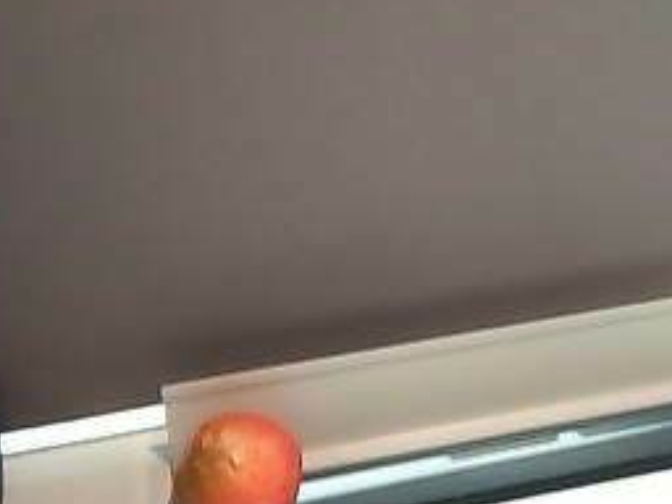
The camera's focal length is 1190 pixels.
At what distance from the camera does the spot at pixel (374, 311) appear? 760 mm.
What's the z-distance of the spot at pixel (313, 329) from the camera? 759 mm.
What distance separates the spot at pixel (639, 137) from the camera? 733 mm.
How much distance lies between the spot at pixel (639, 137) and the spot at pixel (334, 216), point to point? 197 mm.
